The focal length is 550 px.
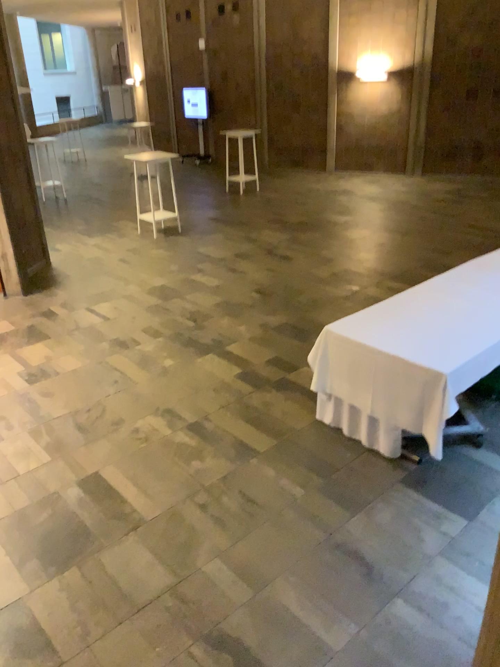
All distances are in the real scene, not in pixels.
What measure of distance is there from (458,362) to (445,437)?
0.68m

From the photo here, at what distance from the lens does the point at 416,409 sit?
322 cm

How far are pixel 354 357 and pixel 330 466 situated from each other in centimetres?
69

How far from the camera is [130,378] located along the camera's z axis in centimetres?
452

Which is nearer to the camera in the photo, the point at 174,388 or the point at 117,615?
the point at 117,615

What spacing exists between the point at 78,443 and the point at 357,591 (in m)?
2.06

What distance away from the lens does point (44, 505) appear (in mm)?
3195

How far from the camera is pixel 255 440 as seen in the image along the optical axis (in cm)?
370

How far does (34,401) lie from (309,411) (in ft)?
6.86

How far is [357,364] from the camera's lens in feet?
11.3

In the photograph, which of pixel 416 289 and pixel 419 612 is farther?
pixel 416 289

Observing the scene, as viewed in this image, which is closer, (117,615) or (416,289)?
(117,615)

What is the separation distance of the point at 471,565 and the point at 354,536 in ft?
1.88

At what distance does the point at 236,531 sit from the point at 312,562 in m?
0.44

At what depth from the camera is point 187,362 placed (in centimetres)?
473

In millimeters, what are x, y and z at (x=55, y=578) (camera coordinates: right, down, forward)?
(-954, 1238, 2725)

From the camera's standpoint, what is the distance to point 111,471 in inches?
136

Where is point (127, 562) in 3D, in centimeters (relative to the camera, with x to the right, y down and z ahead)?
(-61, 119, 280)

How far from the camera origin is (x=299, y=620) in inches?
97.0

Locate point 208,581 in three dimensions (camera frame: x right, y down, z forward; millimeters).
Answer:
(-196, 1230, 2680)

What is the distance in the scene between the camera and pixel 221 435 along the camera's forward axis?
12.4ft
